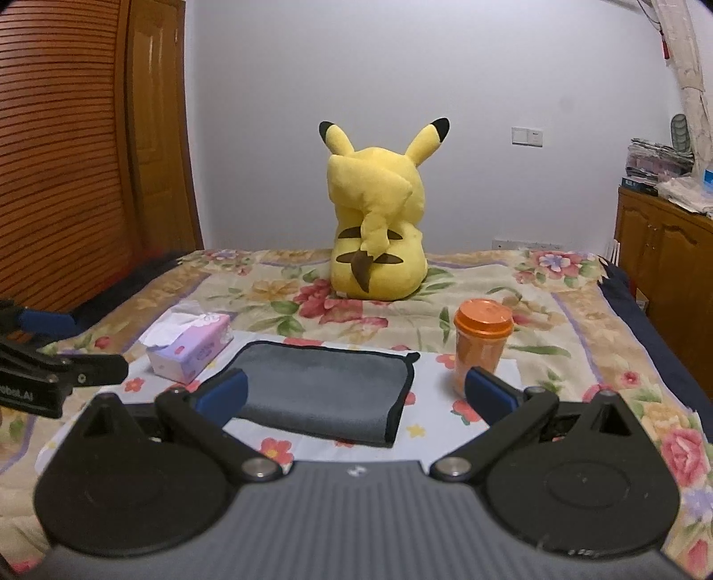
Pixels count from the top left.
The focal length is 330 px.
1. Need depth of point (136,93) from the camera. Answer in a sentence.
Point (136,93) appears at a camera distance of 4.0 feet.
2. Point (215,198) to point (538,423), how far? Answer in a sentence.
The Euclidean distance from point (215,198) to point (538,423) measures 7.1 feet.
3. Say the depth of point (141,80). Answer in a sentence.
From the lens, point (141,80) is about 4.1 feet away.
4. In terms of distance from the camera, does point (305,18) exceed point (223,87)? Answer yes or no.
No
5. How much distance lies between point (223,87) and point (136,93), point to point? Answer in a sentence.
The distance of point (223,87) from point (136,93) is about 1.8 feet.
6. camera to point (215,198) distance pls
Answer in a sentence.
The depth at point (215,198) is 6.3 feet.
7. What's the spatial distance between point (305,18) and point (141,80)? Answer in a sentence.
Measured in 3D, the distance from point (305,18) to point (141,80) is 3.2 feet.
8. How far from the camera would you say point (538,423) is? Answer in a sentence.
In this image, the depth of point (538,423) is roughly 0.2 feet.
